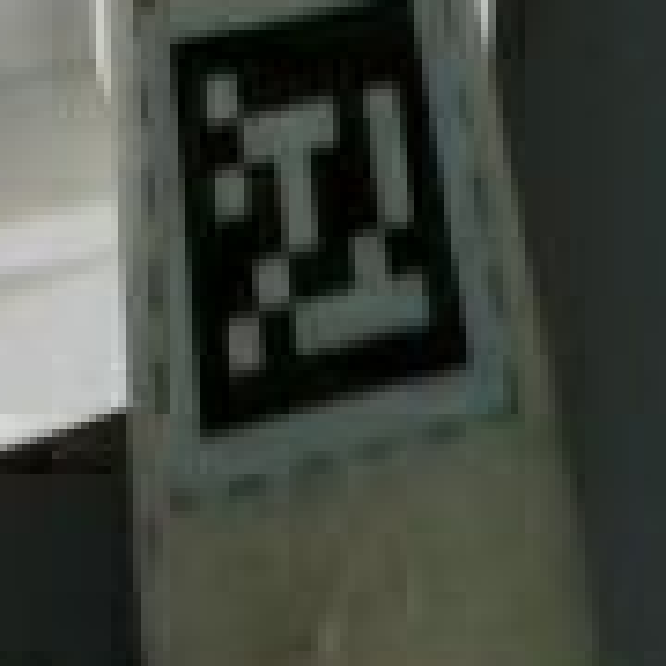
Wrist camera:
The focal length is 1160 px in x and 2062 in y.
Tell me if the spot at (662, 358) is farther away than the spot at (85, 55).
Yes.

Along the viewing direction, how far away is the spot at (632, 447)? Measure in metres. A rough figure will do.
Around 0.30 metres.

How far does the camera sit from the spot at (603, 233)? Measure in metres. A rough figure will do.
0.27 metres or so.

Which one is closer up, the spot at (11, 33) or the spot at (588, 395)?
The spot at (11, 33) is nearer.

